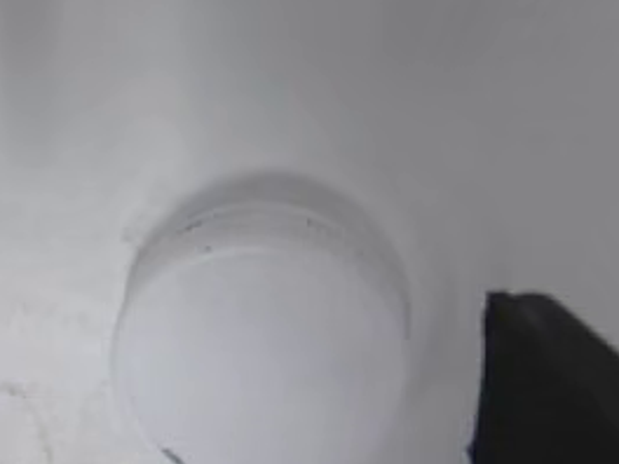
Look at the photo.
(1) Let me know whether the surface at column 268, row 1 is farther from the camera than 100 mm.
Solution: yep
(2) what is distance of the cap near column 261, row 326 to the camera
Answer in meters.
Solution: 0.157 m
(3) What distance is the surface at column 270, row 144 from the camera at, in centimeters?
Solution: 14.9 cm
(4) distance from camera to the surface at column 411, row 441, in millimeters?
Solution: 165 mm
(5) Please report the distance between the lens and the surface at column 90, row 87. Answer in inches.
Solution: 5.7 in
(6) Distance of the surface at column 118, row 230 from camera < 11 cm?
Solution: nope
